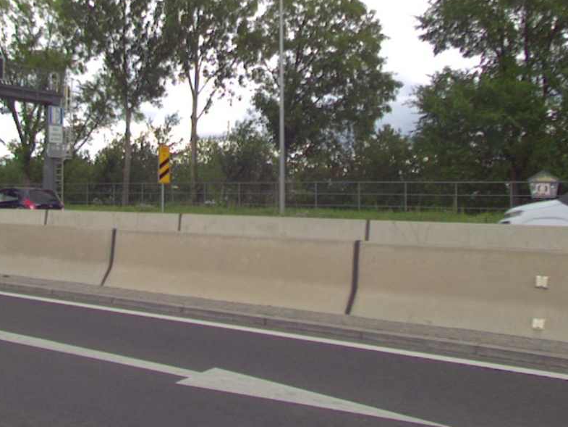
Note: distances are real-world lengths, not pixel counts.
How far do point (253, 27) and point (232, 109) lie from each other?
172 inches

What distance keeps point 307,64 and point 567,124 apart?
446 inches

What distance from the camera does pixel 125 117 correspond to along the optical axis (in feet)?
153

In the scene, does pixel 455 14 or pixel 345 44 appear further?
pixel 345 44

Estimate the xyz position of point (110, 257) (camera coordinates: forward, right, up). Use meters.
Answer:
(9.37, -2.30, -0.57)

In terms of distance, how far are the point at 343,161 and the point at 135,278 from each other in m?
28.8

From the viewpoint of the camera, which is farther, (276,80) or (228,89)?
(228,89)

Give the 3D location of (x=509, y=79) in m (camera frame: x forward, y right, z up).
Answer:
(26.53, 7.87, 4.63)

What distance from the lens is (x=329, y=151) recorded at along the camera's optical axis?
37.2m

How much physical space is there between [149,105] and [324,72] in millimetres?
13215

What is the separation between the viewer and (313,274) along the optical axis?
25.2ft

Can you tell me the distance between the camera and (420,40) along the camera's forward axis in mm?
30582

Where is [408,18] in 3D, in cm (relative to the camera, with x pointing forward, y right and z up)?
(3008, 502, 779)

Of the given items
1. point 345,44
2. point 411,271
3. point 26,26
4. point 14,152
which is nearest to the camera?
point 411,271

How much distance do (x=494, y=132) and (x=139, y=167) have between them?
24.1 meters

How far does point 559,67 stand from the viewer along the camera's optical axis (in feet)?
97.6

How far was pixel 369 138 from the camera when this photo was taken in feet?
115

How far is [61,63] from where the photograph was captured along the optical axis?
4126 centimetres

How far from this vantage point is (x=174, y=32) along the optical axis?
35801mm

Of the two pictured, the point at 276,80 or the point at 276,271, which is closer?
the point at 276,271

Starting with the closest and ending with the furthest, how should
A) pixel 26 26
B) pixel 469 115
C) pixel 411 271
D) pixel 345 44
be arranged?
pixel 411 271
pixel 469 115
pixel 345 44
pixel 26 26

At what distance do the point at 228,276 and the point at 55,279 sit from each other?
9.52 feet

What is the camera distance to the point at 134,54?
39731mm
